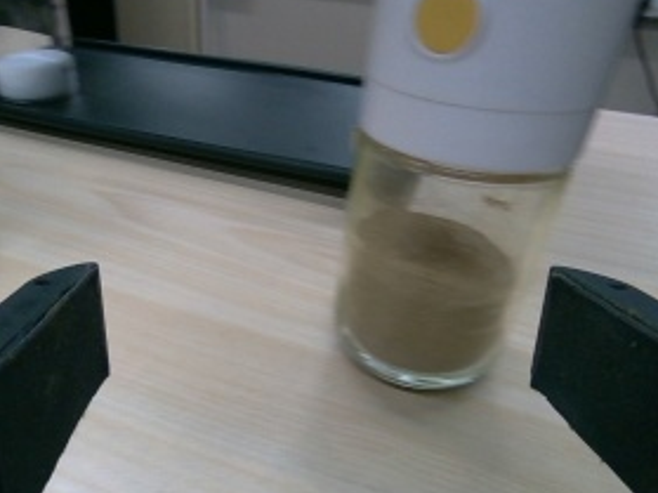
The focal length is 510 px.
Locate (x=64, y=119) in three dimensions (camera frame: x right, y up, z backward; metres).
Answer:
(-0.174, 0.084, -0.320)

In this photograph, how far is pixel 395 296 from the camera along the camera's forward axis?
0.506 feet

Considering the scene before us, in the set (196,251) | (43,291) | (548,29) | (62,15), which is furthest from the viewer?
(62,15)

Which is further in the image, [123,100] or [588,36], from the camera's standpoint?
[123,100]

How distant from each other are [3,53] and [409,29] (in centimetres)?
33.5

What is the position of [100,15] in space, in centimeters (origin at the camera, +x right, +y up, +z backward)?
(-61.0, 61.8, -130.8)

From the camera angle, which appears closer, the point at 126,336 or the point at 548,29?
the point at 548,29

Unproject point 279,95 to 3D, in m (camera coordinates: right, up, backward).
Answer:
(-0.041, 0.121, -0.411)

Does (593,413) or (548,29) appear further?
(548,29)

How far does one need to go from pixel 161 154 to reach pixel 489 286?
0.790 feet

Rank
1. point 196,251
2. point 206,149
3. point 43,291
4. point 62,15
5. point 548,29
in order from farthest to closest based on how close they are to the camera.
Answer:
point 62,15, point 206,149, point 196,251, point 548,29, point 43,291

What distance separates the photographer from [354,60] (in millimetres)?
1679

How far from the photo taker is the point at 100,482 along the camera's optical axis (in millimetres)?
133

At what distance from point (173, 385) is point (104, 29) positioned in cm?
145.7

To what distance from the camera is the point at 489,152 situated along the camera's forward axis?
125 mm

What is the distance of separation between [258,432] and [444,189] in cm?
8.9

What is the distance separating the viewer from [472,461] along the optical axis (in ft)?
0.510

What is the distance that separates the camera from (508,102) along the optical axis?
11.9 centimetres

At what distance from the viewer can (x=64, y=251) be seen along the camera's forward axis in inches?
8.70

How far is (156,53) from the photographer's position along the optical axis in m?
0.493

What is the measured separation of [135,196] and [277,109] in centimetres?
15.0

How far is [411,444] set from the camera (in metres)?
0.158

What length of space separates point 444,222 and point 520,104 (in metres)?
0.034
